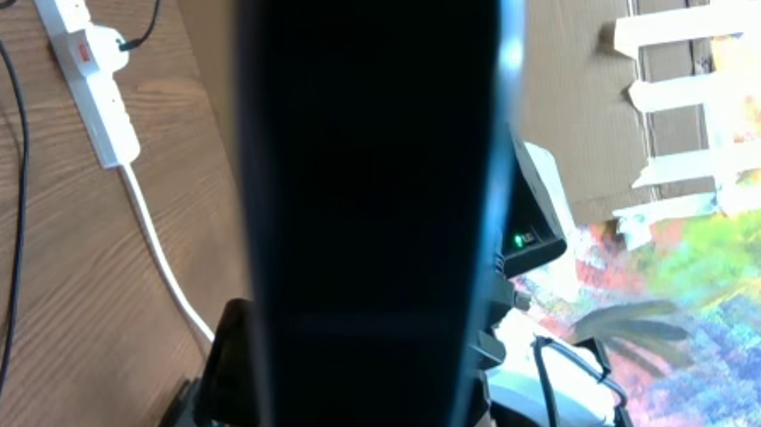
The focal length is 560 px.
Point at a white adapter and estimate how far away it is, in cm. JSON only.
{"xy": [85, 43], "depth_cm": 56.8}
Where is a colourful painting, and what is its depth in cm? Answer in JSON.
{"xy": [743, 315], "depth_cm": 107.9}
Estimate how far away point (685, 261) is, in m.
1.05
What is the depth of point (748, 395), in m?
1.13
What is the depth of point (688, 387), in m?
1.14
